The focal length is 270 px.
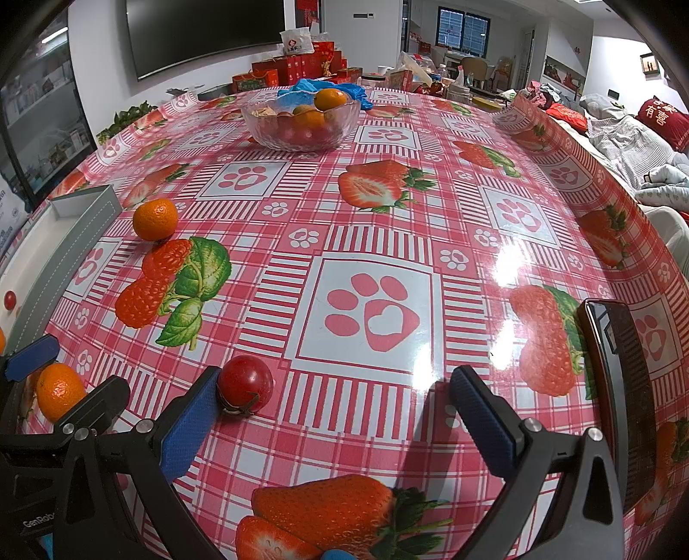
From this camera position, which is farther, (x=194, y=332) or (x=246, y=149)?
(x=246, y=149)

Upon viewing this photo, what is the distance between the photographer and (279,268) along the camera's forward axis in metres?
0.152

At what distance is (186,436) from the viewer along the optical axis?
0.068 m

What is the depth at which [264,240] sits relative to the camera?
16.7cm

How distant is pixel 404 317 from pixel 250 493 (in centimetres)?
11.1

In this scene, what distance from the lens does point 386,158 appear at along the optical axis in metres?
0.233

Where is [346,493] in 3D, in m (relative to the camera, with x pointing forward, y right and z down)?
(0.084, 0.003, 0.079)

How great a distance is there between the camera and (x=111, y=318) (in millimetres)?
131

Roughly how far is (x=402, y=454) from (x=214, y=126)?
1.563ft

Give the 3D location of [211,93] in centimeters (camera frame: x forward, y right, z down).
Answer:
(142.0, -96.7, -154.4)

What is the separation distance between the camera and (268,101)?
0.814ft

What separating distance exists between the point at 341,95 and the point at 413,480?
0.338 metres

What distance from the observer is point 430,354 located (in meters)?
0.120

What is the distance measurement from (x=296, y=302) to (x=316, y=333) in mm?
22

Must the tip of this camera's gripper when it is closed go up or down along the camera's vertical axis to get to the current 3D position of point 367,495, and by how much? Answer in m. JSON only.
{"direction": "down", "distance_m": 0.043}

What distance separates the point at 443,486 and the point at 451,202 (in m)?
0.197

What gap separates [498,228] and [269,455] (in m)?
0.213

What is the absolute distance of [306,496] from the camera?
0.083 meters

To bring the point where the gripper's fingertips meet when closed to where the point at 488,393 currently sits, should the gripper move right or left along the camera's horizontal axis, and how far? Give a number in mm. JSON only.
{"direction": "right", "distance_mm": 54}

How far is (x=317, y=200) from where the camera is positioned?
191 mm

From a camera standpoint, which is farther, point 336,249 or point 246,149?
point 246,149

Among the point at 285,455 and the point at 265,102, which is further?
the point at 265,102

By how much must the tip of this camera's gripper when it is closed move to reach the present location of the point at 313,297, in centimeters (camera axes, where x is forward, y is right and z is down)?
(1.1, -1.4, -3.5)

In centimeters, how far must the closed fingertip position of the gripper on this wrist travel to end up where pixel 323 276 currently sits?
5.1

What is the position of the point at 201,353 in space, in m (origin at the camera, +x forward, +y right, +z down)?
(0.121, -0.070, 0.030)

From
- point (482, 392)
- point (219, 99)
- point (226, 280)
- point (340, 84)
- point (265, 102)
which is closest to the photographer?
point (482, 392)

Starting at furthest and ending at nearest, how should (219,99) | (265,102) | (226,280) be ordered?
1. (219,99)
2. (265,102)
3. (226,280)
